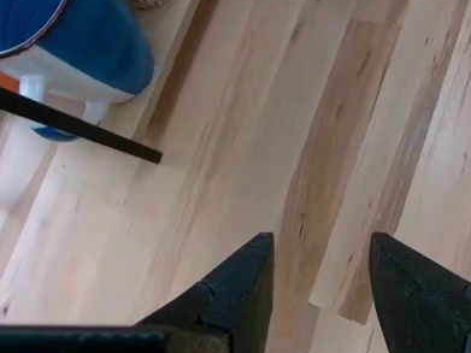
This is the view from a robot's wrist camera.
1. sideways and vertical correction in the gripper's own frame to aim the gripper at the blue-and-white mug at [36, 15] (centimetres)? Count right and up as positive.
(-17.5, 7.2)
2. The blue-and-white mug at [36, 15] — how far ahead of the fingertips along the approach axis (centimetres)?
17.3
